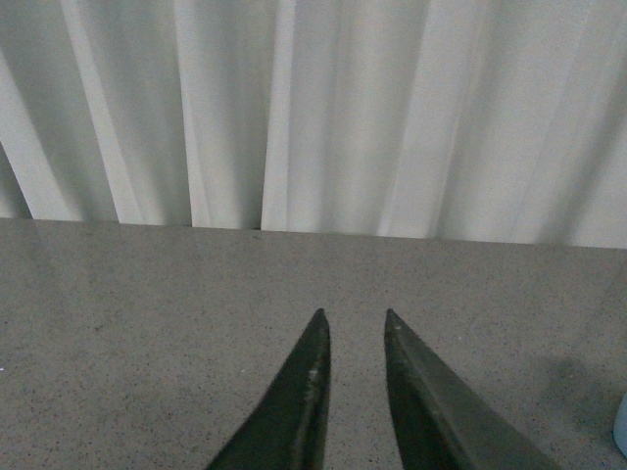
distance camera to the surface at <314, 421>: 7 centimetres.
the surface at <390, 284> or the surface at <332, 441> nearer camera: The surface at <332, 441>.
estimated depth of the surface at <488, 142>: 58 centimetres.
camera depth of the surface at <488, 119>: 56 centimetres.
